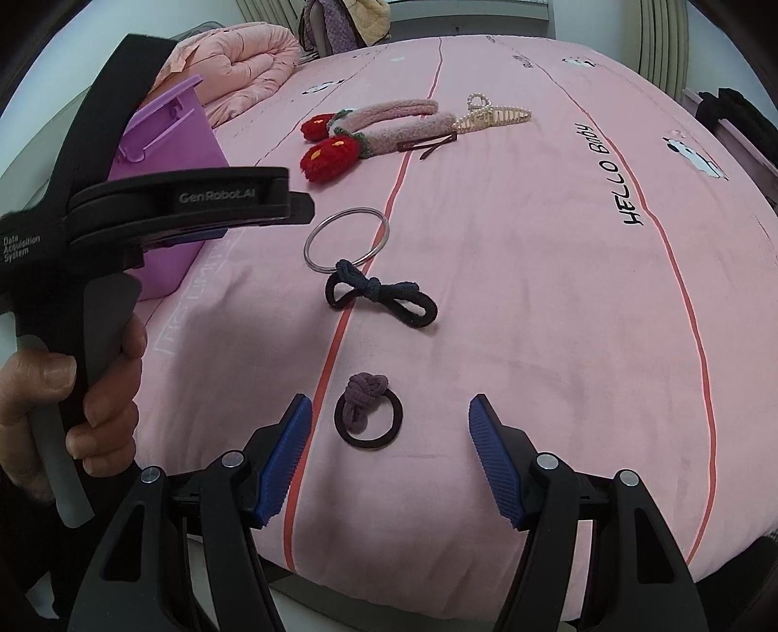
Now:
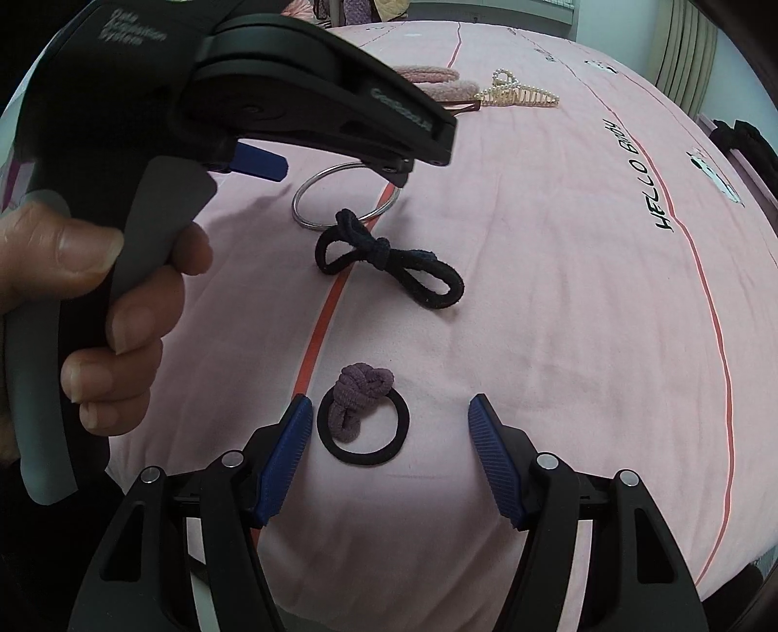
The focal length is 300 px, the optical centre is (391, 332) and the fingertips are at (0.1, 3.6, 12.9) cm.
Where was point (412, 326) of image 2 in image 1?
[402, 341]
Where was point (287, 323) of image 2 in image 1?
[308, 348]
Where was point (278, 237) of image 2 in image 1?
[295, 280]
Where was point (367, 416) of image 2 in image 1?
[371, 412]
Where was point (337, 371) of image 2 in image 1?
[346, 379]
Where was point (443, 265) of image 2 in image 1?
[419, 294]
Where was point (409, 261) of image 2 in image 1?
[394, 293]
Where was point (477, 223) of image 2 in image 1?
[453, 251]
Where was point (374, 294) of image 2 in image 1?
[372, 320]
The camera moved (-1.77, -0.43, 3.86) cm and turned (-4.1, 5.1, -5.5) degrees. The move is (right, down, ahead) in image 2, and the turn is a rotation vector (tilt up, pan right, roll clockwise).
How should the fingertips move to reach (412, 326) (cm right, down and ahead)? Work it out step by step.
Match in image 1: (402, 341)
Lens distortion: small
Corrected for the turn = (402, 341) rotated by (4.1, -5.1, 5.5) degrees = (375, 319)
Disparity in x = 375 − 412 = -37 px
Pixels from centre = 375 − 391 = -16 px
Depth = (focal length × move right − pixels from centre × move ahead) ÷ disparity = (300 × (-1.77) − (-16) × 3.86) ÷ (-37) = (-531 − (-61.76)) ÷ (-37) = -469.24 ÷ (-37) = 12.7 cm
Right of the camera = (x − centre x) × depth ÷ focal length = (412 − 391) × 12.7 ÷ 300 = 0.9 cm
Down from the camera = (y − centre y) × depth ÷ focal length = (326 − 332) × 12.7 ÷ 300 = -0.3 cm
From the fingertips = (right, down, depth) − fingertips = (0.9, -0.3, 12.7) − (0.1, 3.6, 12.9) = (0.8, -3.9, -0.2) cm
Would closing now pinch that exact spot? no
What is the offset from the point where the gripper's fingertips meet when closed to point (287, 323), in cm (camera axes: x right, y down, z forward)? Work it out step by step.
Match in image 1: (308, 348)
Lens distortion: small
Corrected for the turn = (308, 348) rotated by (4.1, -5.1, 5.5) degrees = (278, 317)
Disparity in x = 278 − 287 = -9 px, too small to triangulate
Depth by eye ≈ 13.6 cm
Right of the camera ≈ -4.9 cm
Down from the camera ≈ -0.4 cm
From the fingertips = (right, down, depth) − fingertips = (-4.9, -0.4, 13.6) − (0.1, 3.6, 12.9) = (-5.0, -4.0, 0.7) cm
Would closing now pinch that exact spot? no
